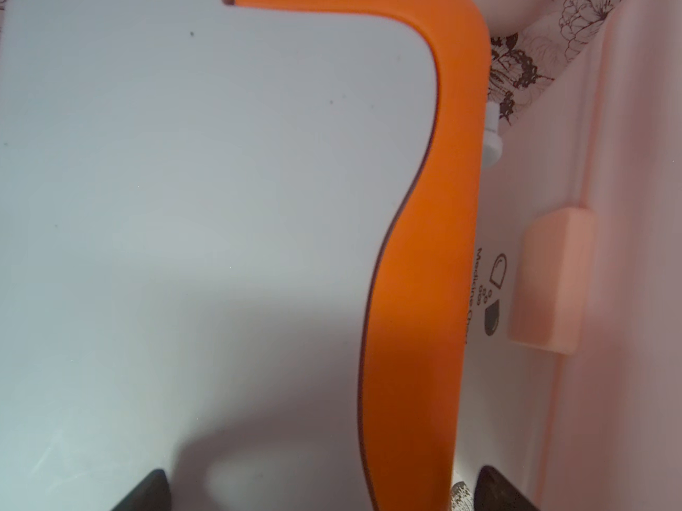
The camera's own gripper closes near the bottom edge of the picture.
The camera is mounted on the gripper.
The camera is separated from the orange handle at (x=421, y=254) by 95 millimeters.
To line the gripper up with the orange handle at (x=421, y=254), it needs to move 26 millimeters right.
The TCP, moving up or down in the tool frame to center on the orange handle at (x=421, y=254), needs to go 53 millimeters up.
